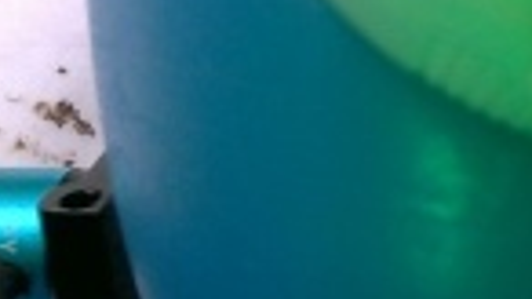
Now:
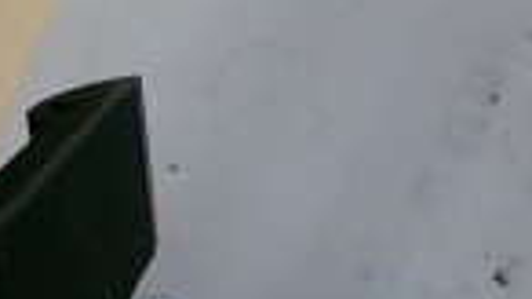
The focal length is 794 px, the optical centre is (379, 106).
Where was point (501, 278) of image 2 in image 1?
out of view
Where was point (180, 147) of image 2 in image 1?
out of view
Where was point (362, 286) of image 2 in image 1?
out of view
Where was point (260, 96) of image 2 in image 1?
out of view
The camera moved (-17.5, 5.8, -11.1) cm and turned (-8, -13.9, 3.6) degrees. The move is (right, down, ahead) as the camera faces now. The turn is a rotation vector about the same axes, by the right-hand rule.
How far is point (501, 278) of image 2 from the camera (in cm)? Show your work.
Same point in image 1: out of view, so can't triangulate
Depth: about 33.4 cm
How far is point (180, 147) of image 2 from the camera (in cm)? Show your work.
Same point in image 1: out of view, so can't triangulate
Depth: about 36.5 cm
